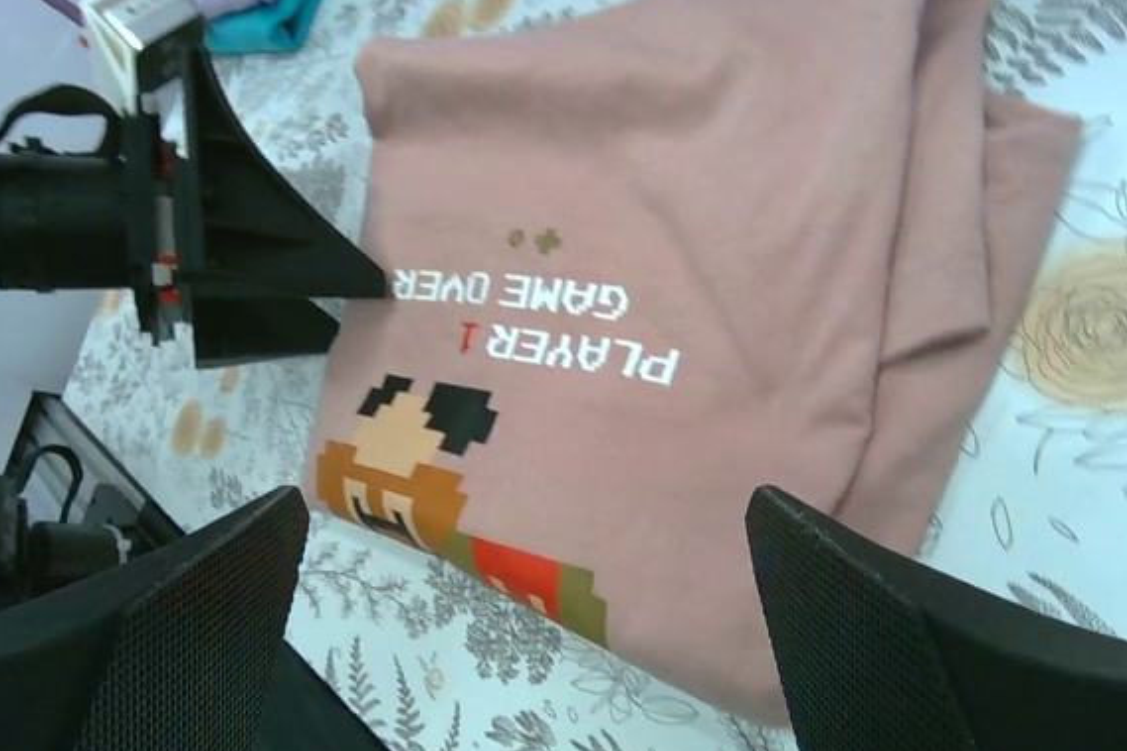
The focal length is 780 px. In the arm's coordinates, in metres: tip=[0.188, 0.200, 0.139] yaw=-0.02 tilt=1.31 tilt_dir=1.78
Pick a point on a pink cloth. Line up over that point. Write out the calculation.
Pink cloth: pixel (710, 232)
Going straight down, the gripper lands at: (792, 575)
Offset right in the picture ≈ -0.005 m
Offset up in the picture ≈ 0.111 m
Picture right, in the arm's axes = (cos(yaw), sin(yaw)) = (cos(-0.02), sin(-0.02)) = (1.000, -0.020)
Picture up, in the arm's axes = (-sin(yaw), cos(yaw)) = (0.020, 1.000)
Move = offset right · picture right + offset up · picture up = -0.005 · (1.000, -0.020) + 0.111 · (0.020, 1.000) = (-0.003, 0.111) m
Target = tip + move = (0.188, 0.200) + (-0.003, 0.111) = (0.185, 0.311) m
Distance to move = √((-0.003)² + 0.111²) = 0.111 m
Lined up to begin with (within 0.02 m)? 0.111 ≥ 0.02, so no
